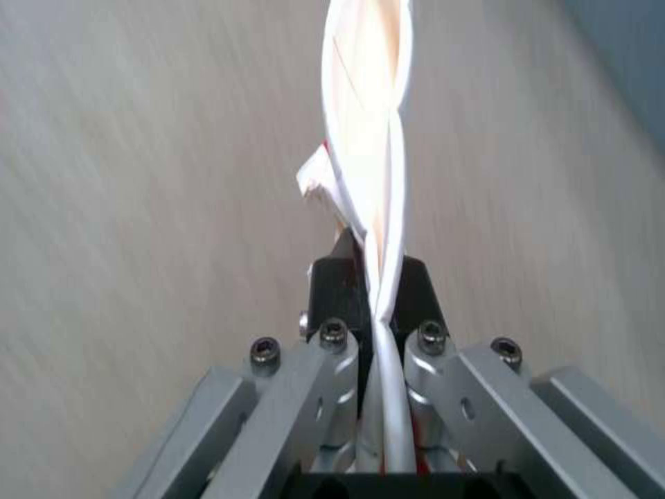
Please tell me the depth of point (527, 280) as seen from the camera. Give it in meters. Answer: 0.242
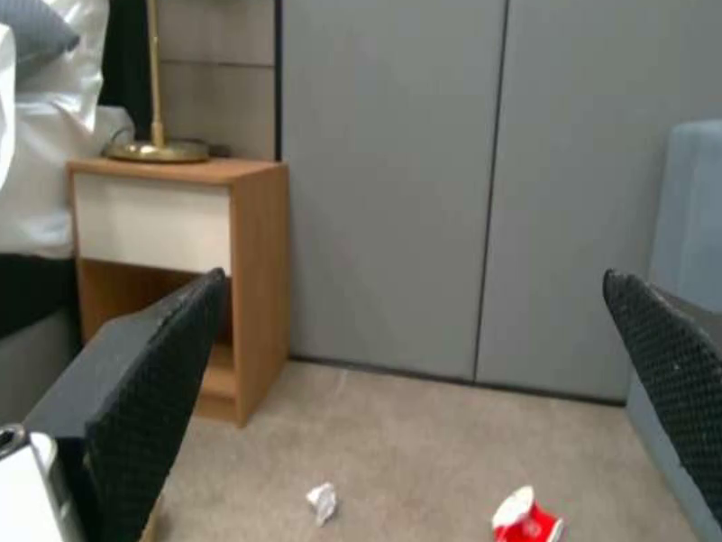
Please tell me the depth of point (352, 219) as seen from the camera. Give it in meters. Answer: 1.179
